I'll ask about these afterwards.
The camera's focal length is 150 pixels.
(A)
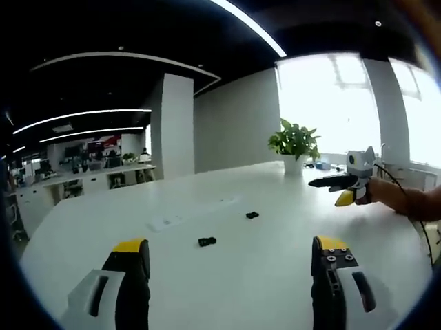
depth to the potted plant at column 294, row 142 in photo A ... 0.81 m.
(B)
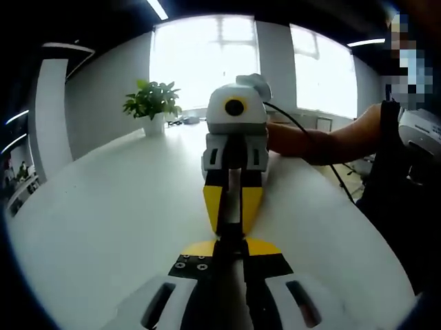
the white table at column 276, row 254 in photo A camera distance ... 0.20 m.
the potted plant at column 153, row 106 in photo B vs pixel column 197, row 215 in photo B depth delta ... 0.47 m.
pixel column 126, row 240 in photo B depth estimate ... 0.13 m.
